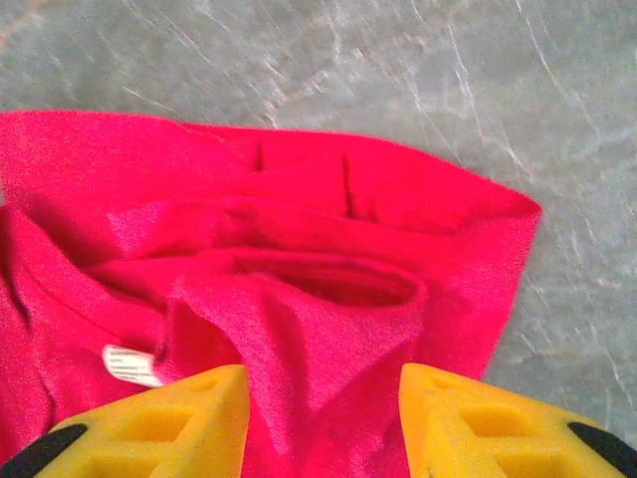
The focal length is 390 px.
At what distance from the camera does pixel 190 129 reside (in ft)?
0.516

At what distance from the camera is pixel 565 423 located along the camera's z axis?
0.063 m

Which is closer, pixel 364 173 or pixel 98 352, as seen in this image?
pixel 364 173

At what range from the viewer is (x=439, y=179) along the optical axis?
5.15 inches

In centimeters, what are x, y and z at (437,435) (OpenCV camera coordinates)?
(2.0, 3.4, 6.6)

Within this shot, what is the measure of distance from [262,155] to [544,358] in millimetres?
124

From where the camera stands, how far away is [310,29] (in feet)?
0.471

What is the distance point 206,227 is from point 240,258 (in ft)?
0.063

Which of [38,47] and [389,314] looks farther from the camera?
[38,47]

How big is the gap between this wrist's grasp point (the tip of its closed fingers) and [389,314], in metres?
0.039

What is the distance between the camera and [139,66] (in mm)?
166

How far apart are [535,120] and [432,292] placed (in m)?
0.065

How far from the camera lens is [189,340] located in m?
0.153

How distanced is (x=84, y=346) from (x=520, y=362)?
0.178 metres

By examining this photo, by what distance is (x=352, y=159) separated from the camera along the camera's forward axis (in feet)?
0.453

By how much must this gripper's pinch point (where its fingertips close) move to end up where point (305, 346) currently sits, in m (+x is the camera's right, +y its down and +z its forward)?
(-0.006, 0.002, 0.039)

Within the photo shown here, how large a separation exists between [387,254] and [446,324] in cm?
3.0

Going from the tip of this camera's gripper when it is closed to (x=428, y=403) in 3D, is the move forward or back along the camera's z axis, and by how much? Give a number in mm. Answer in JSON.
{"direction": "back", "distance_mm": 22}

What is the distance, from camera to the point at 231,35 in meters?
0.153

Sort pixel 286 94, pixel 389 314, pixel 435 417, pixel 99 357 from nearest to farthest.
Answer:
pixel 435 417, pixel 389 314, pixel 286 94, pixel 99 357

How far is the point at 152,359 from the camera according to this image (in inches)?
6.05

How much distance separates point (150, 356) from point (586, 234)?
0.165m

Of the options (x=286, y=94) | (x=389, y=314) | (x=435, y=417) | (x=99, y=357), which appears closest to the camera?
(x=435, y=417)

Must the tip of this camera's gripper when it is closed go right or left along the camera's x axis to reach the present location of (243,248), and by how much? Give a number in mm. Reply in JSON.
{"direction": "left", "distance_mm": 30}

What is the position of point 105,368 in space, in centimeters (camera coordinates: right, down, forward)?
(-9.5, 5.8, 16.9)

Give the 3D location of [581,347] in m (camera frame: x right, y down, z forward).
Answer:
(0.087, 0.037, 0.130)

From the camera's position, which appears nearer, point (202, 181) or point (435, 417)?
point (435, 417)
